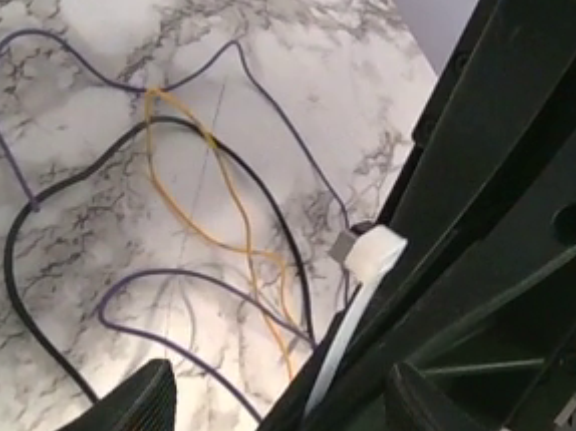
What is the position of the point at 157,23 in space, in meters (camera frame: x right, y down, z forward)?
(-0.060, -0.088, 0.371)

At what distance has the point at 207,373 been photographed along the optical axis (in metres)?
0.29

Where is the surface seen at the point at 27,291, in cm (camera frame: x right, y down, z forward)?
(-8.0, 2.4, 24.1)

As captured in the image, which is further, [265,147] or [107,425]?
[265,147]

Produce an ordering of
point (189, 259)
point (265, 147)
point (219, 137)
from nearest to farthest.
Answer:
1. point (189, 259)
2. point (219, 137)
3. point (265, 147)

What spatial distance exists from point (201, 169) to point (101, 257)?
8.5cm

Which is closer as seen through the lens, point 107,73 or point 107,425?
point 107,425

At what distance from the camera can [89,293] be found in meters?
0.26

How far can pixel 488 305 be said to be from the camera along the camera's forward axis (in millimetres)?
157

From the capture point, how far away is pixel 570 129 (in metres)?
0.16

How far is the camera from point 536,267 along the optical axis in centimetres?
15.6

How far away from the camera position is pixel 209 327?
0.987 feet

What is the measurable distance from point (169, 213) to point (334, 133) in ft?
0.59

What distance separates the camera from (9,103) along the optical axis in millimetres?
273

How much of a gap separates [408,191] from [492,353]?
0.04m

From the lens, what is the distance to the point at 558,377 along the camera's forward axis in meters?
0.19

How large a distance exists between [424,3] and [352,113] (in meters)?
0.30

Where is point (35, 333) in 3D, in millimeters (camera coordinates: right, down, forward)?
(-76, 36, 234)

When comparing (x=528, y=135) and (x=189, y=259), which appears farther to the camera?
(x=189, y=259)

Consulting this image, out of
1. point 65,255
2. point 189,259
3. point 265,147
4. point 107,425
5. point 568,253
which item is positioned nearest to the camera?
point 107,425

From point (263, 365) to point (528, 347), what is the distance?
149 millimetres

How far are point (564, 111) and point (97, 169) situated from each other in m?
0.18

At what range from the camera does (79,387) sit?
9.39 inches
